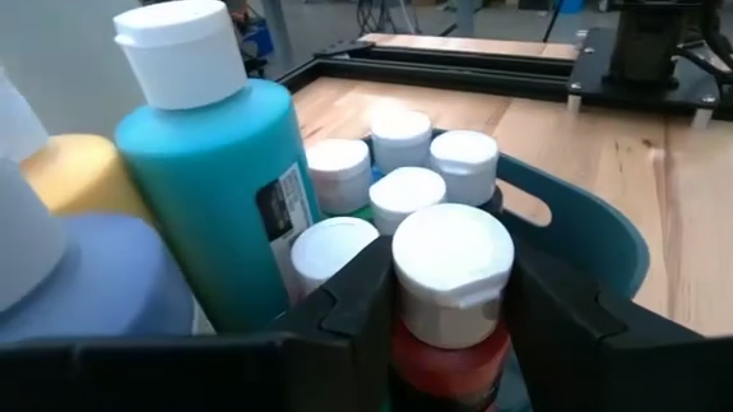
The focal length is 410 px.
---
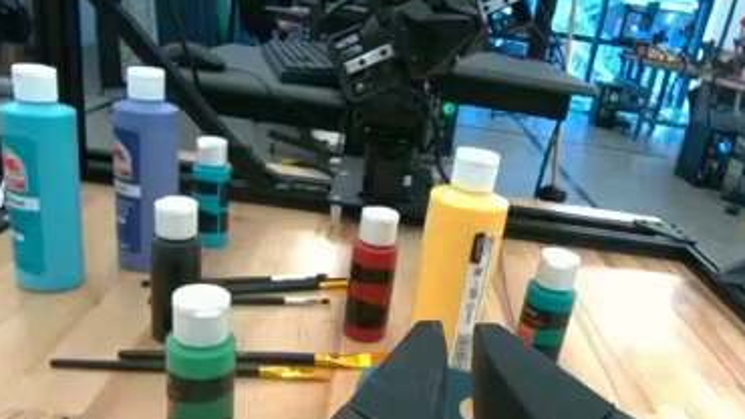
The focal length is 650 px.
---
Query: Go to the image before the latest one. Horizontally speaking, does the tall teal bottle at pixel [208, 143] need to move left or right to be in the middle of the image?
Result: right
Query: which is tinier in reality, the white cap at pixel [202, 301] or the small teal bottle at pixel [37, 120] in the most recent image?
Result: the white cap
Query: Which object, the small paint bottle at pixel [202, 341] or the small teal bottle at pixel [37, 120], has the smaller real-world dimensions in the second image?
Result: the small paint bottle
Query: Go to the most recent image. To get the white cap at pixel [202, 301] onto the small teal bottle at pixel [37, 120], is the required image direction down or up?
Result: up
